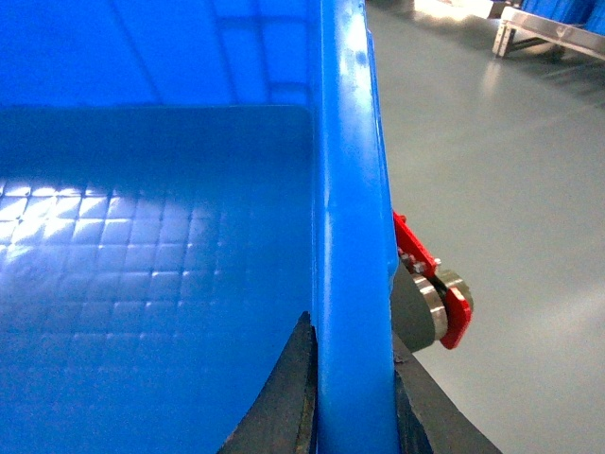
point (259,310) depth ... 0.25m
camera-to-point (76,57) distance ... 0.28m
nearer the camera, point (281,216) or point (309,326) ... point (309,326)
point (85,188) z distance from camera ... 0.29m
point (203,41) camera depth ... 0.27m
